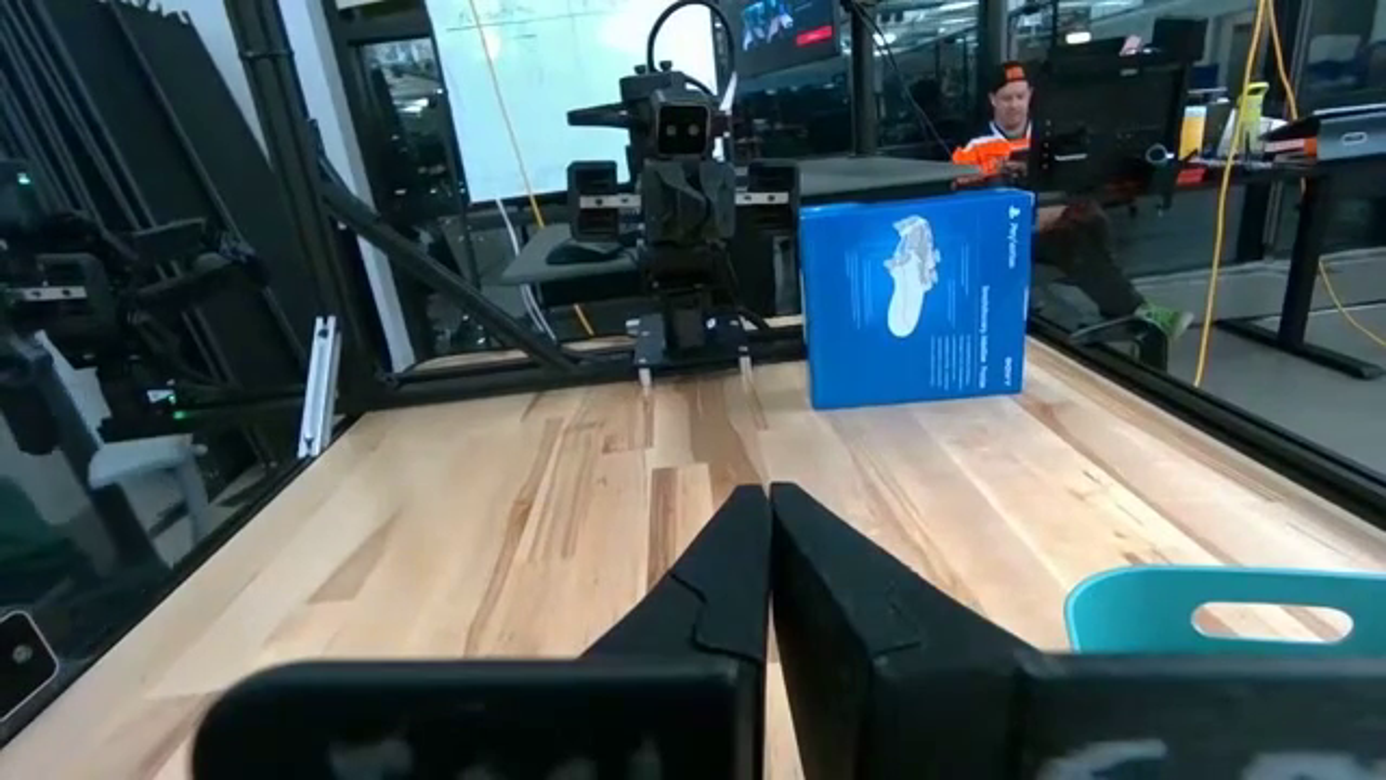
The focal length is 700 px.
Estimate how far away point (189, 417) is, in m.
0.752
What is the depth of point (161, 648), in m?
0.402
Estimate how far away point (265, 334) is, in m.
2.860
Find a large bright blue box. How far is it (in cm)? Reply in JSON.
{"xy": [917, 263], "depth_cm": 57.3}
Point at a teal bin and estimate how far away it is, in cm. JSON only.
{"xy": [1133, 605], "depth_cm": 25.1}
